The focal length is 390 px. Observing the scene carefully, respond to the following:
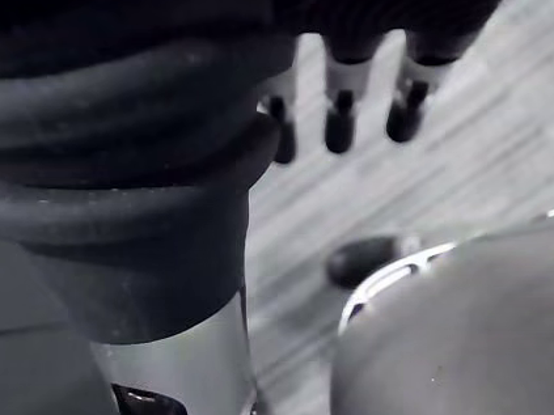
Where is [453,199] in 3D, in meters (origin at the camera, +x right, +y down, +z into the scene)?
(0.251, -0.011, 0.541)

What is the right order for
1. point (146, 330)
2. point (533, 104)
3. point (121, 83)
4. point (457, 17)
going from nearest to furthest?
point (121, 83)
point (146, 330)
point (457, 17)
point (533, 104)

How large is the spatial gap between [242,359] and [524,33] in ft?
2.09

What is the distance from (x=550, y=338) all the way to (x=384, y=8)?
0.09 m

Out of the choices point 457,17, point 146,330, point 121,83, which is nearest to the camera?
point 121,83

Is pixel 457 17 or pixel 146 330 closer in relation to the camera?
pixel 146 330

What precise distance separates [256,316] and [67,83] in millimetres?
592

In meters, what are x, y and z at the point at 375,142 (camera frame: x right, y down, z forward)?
(0.148, -0.098, 0.579)

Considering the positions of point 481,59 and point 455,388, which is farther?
point 481,59

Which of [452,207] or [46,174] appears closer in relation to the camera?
[46,174]

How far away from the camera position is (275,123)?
0.07m

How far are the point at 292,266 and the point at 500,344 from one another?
1.683 feet

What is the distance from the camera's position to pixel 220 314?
0.255 ft

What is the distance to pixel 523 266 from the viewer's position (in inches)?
4.55

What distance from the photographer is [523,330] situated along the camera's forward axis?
93 mm

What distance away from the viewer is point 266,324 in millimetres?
607

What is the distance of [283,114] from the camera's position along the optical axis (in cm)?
16.7

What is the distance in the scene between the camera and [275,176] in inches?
24.45

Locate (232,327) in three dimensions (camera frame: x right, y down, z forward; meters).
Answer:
(-0.009, 0.024, 0.083)

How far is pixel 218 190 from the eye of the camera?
0.06 meters

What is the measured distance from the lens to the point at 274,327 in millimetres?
604

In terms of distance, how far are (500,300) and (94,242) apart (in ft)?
0.34

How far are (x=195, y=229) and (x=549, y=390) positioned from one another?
7.6cm
